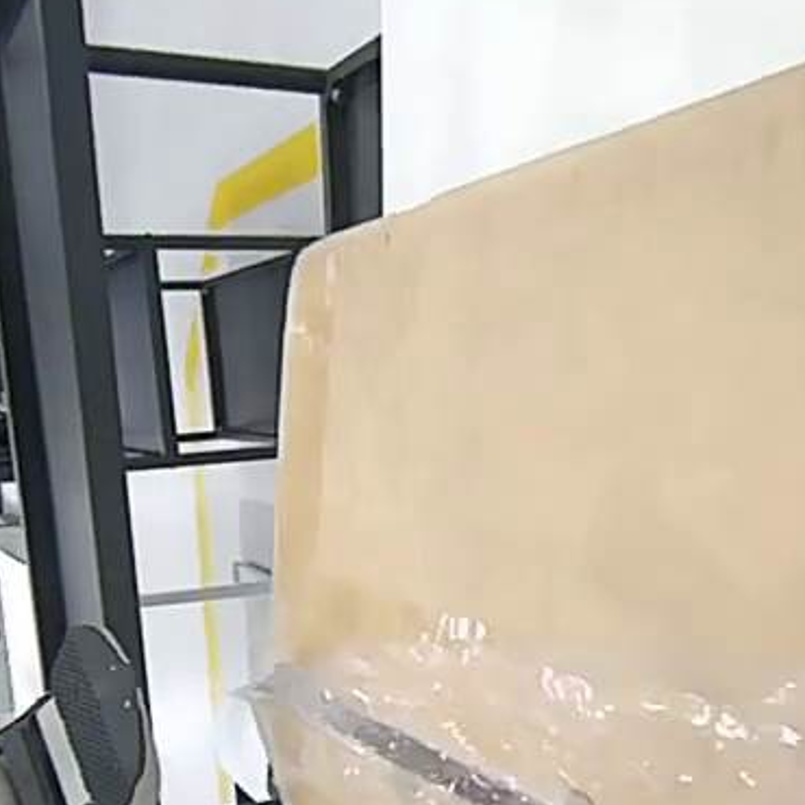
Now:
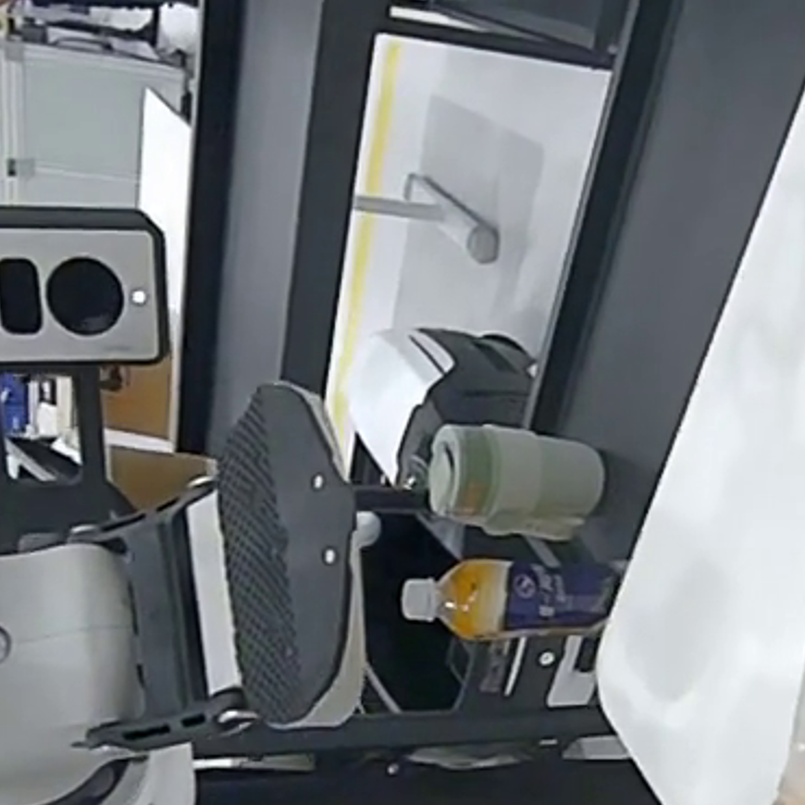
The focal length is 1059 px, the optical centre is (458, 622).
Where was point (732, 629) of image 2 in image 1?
hidden
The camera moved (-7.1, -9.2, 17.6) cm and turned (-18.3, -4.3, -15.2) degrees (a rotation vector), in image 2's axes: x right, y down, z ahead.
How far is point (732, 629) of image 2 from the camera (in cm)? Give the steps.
In image 1: hidden, so can't triangulate
Estimated depth ≈ 45.1 cm
